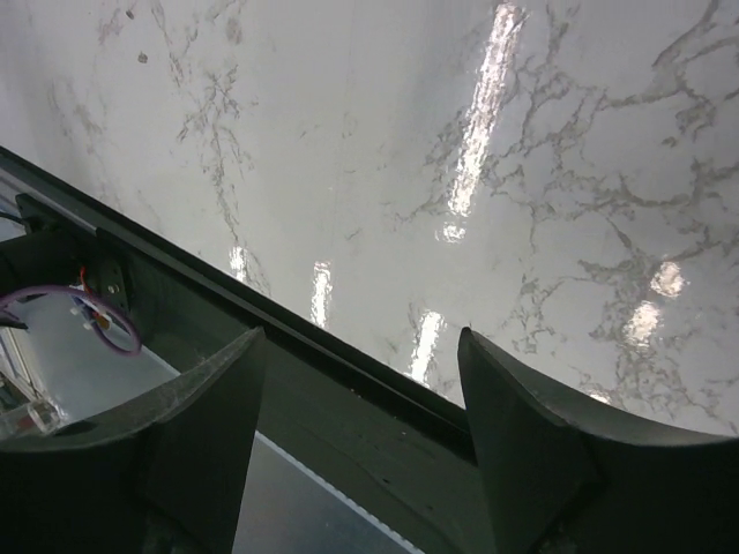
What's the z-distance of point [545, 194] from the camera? about 0.187 m
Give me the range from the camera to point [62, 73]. about 0.361 m
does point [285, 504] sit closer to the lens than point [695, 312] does nope
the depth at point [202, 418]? about 0.093 m
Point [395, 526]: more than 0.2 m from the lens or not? yep
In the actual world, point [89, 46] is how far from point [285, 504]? about 0.427 m
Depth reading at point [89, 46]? about 0.326 m
